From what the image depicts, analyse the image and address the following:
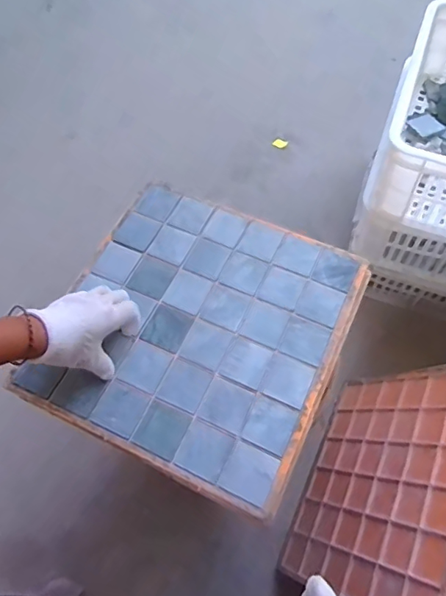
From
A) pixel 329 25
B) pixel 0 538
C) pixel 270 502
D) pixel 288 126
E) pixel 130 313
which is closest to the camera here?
pixel 270 502

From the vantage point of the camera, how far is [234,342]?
1.950 feet

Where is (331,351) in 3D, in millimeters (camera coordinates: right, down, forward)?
(126, 61, 583)

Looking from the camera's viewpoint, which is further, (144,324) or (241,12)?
(241,12)

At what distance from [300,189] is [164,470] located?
0.80 metres

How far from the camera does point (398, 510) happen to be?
0.65m

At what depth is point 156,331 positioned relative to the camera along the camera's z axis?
24.07 inches

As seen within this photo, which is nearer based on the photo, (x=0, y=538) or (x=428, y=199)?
(x=428, y=199)

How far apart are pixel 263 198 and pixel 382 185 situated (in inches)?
18.14

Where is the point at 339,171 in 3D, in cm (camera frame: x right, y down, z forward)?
(28.0, -30.4, 117.1)

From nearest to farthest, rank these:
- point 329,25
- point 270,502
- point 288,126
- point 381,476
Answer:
point 270,502, point 381,476, point 288,126, point 329,25

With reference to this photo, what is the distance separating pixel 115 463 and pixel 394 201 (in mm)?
638

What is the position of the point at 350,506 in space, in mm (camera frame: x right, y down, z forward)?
(183, 294, 728)

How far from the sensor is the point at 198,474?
538mm

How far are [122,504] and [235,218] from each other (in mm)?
521

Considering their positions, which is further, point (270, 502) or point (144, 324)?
point (144, 324)

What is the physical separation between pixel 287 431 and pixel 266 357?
86 millimetres

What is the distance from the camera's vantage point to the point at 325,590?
38.8 centimetres

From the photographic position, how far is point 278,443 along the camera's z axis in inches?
21.09

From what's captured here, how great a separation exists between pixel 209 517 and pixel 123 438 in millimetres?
358

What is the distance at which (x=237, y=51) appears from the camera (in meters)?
1.36

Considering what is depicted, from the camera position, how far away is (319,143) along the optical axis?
120.6 centimetres

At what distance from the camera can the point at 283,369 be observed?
0.57 metres
